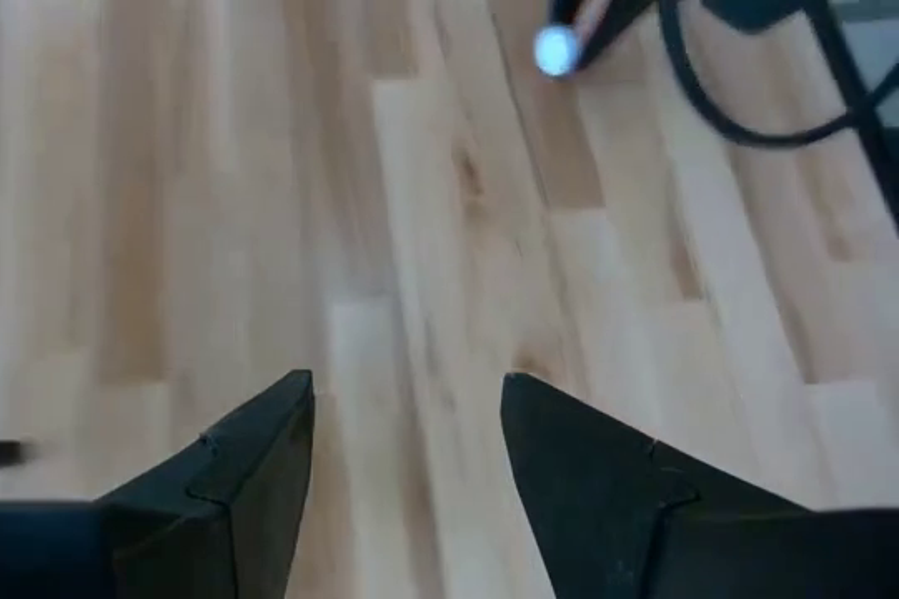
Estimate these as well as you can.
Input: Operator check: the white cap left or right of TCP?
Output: Right.
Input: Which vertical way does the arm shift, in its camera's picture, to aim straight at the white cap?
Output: Up.
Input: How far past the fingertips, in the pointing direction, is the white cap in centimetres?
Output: 25.4cm.
